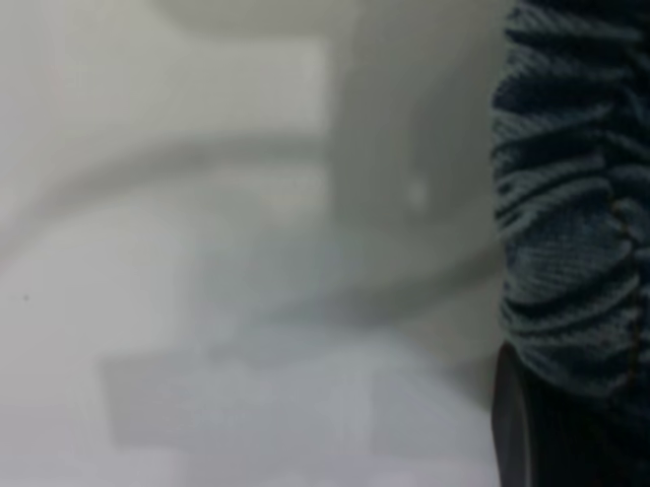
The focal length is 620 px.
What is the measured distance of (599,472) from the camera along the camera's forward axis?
8.6 centimetres
